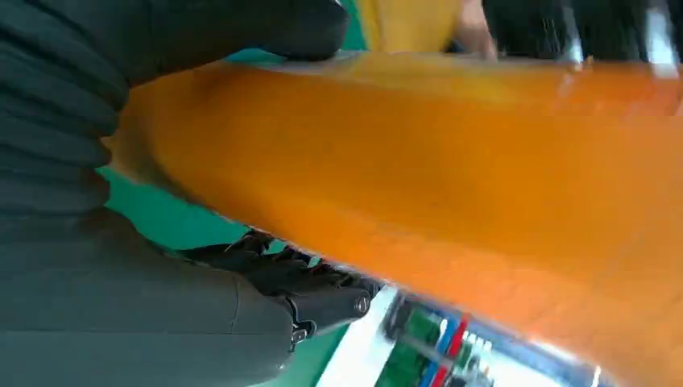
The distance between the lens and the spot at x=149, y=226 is 30.8 cm.
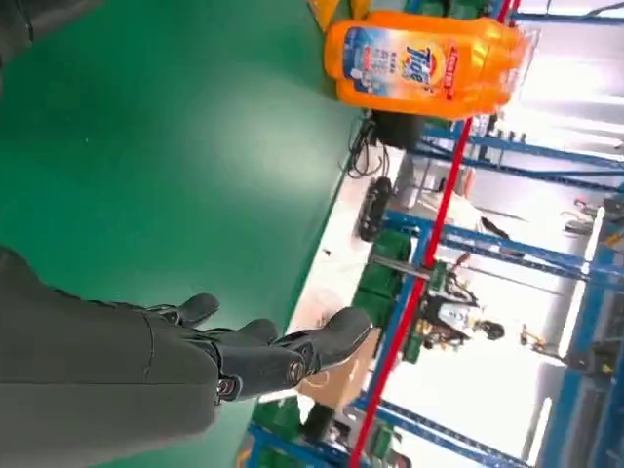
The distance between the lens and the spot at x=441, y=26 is 67.1 cm.
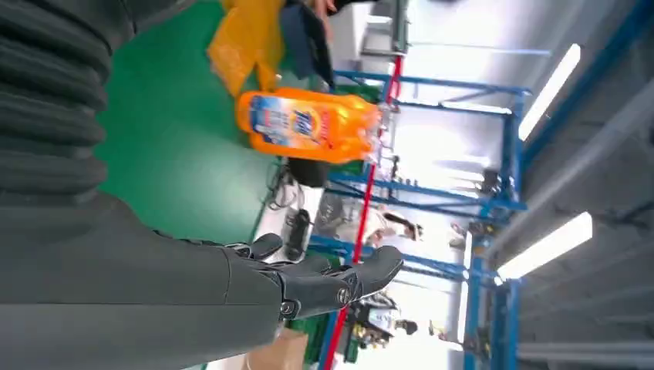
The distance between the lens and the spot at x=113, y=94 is 42.4 cm.
